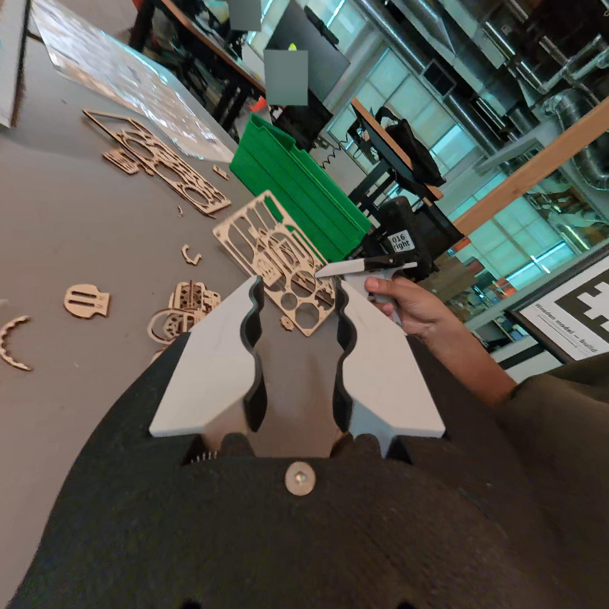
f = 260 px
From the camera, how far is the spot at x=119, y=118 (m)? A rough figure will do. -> 0.33m.
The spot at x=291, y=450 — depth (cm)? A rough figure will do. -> 20cm.
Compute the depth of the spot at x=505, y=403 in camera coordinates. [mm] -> 255mm.
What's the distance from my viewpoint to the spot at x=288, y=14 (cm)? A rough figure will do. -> 485cm.
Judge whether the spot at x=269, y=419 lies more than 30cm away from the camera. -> No.
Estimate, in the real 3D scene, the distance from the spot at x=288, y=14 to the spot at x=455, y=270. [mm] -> 5703mm.
